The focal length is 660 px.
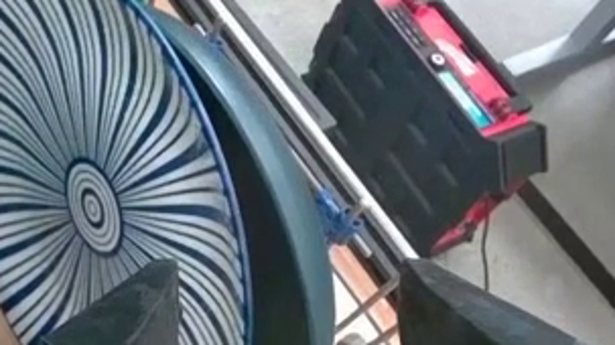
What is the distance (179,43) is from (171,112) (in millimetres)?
25

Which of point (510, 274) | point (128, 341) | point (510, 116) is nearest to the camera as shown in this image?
point (128, 341)

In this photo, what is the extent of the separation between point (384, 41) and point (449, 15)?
155mm

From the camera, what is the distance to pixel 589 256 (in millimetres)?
1680

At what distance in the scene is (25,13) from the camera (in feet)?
0.861

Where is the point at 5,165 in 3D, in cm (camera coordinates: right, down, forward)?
(-14.6, -0.3, 30.7)

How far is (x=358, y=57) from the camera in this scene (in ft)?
4.685

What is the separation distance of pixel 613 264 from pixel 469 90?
712 mm

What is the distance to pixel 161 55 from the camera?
20.4 cm

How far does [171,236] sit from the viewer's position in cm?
24.4

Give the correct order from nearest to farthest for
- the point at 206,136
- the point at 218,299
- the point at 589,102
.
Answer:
the point at 206,136, the point at 218,299, the point at 589,102

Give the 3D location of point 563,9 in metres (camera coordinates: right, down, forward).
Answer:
(0.832, -0.536, 2.247)

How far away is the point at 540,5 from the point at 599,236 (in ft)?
2.847

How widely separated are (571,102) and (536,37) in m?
0.251

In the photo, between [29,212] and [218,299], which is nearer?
[218,299]

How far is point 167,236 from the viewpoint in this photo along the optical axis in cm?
24.6

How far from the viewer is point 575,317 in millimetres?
1563

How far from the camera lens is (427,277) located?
9.8 centimetres

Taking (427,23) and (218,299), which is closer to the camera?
(218,299)

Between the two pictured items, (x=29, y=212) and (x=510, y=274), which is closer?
(x=29, y=212)

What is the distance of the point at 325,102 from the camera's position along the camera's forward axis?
155.8 cm

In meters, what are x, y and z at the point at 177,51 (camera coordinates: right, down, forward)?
(-0.041, -0.038, 0.205)

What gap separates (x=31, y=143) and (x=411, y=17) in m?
1.151
